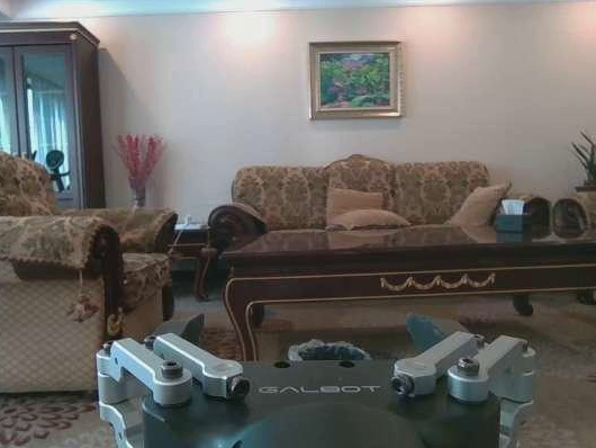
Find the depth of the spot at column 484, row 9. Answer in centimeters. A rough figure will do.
It's about 385 cm away.

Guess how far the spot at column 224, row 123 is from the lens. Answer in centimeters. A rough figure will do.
The depth is 380 cm.

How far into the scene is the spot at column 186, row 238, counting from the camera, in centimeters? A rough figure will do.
The spot at column 186, row 238 sits about 300 cm away.

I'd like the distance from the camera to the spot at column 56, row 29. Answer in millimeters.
The depth is 3253 mm.

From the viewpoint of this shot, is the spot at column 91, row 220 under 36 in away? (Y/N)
N

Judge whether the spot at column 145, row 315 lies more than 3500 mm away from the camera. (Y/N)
N

